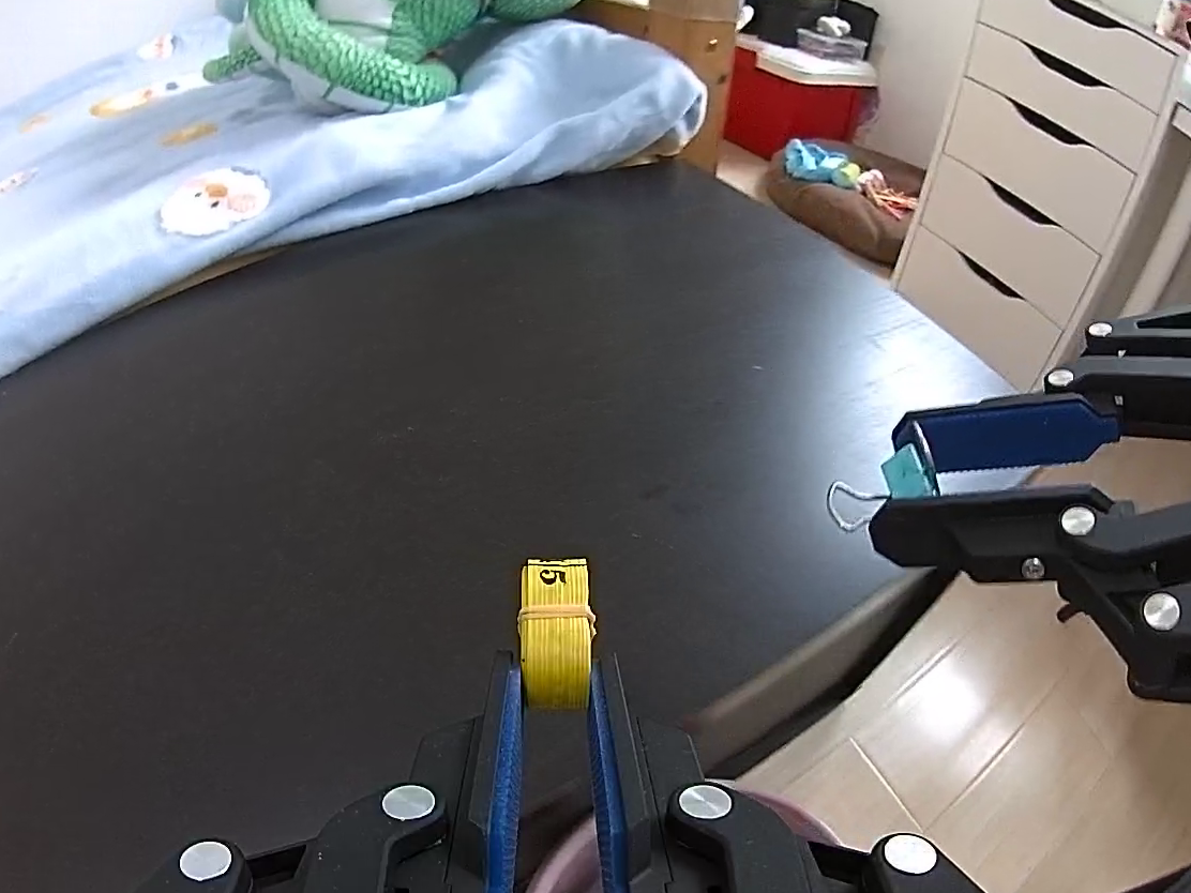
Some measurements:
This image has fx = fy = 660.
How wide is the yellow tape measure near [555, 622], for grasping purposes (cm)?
roughly 1.3 centimetres

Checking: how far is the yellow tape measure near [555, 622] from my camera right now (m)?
It's about 0.116 metres away.

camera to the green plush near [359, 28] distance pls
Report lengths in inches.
Estimated at 16.8 inches.

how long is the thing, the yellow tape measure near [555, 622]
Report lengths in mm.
Around 28 millimetres, longest side.

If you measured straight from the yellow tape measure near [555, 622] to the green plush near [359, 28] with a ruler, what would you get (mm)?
It's about 556 millimetres.

